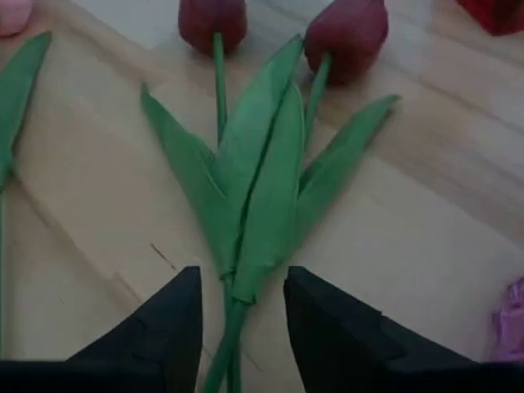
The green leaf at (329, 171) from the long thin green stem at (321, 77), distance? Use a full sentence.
From the green leaf at (329, 171) to the long thin green stem at (321, 77) it is 1.8in.
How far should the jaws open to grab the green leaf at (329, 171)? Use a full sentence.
From the image, the width of the green leaf at (329, 171) is estimated at 0.6in.
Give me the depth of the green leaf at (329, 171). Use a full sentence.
From the lens, the green leaf at (329, 171) is about 5.8in away.
